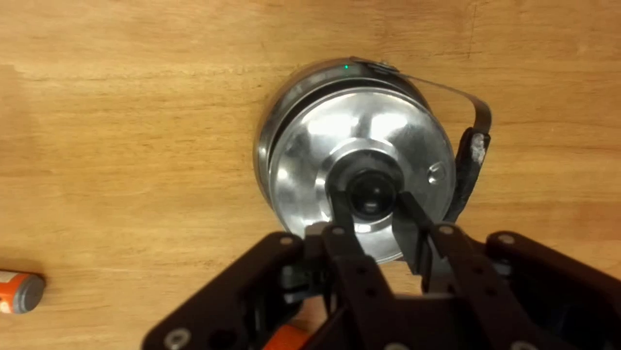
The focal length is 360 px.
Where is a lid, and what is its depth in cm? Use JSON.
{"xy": [365, 129], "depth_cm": 17.0}
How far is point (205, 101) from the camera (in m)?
0.249
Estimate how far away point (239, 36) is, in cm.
23.6
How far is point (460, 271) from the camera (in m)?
0.097
